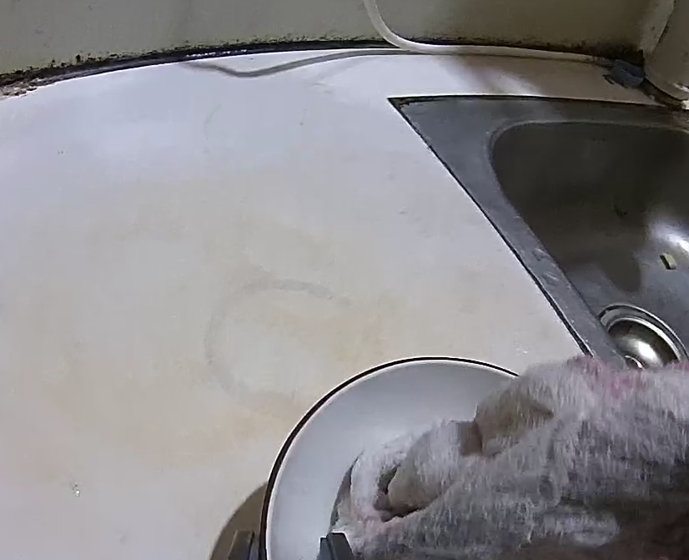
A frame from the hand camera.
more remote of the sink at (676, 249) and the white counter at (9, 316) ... the sink
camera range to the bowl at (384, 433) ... 17.1 cm
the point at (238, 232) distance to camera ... 31.2 cm
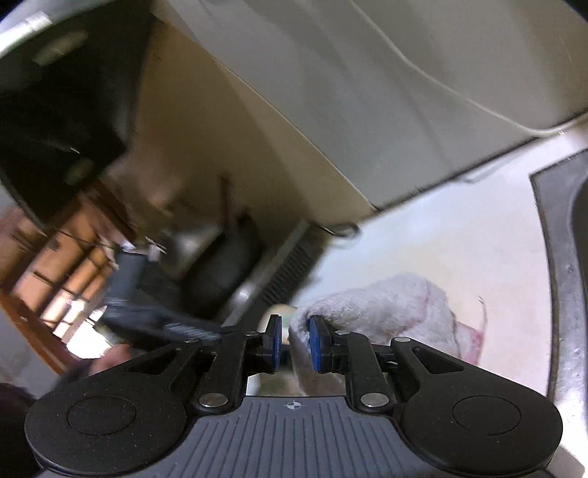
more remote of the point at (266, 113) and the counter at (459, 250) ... the point at (266, 113)
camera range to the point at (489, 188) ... 28.1 cm
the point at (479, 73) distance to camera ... 24.2 cm
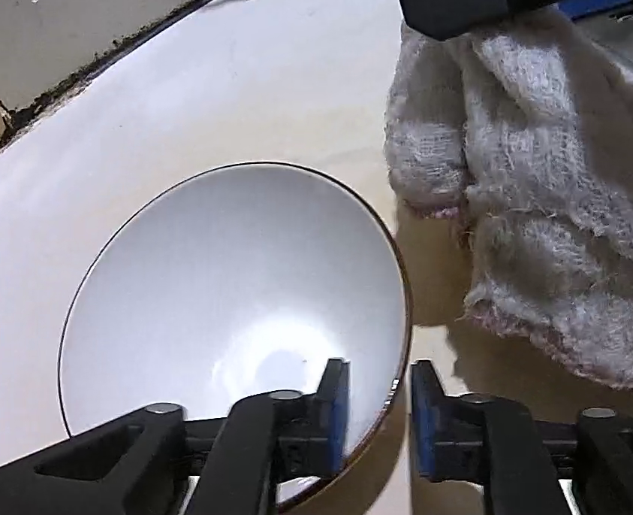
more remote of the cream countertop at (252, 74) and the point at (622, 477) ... the cream countertop at (252, 74)
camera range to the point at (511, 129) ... 12.3 cm
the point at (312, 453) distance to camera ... 10.0 cm
